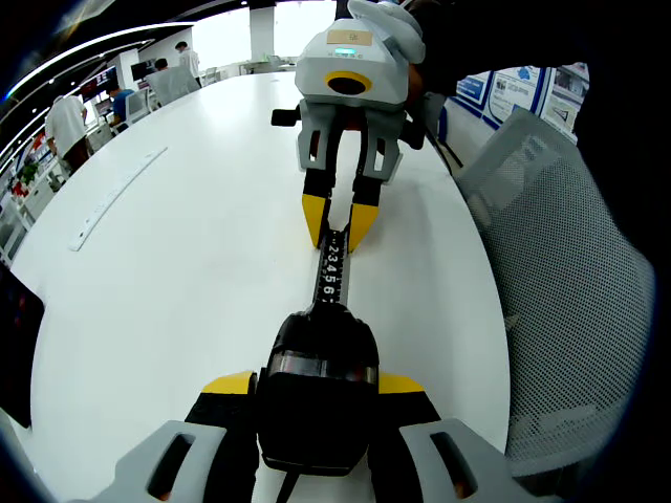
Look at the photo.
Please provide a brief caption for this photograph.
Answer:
Two grippers extending a tape measure
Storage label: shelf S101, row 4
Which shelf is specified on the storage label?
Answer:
Shelf S101
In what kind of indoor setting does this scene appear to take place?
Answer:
An open office or workspace
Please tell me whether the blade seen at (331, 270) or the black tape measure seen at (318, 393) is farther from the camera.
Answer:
the blade
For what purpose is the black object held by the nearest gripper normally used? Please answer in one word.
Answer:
Measuring
